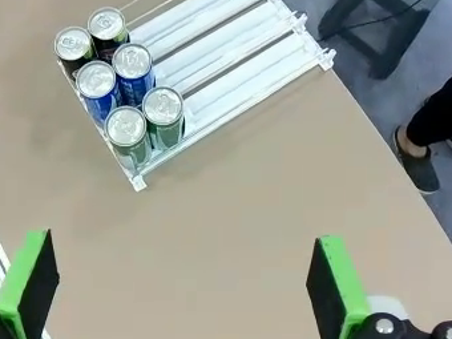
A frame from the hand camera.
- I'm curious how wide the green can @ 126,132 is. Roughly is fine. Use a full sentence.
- The green can @ 126,132 measures 0.05 meters across.
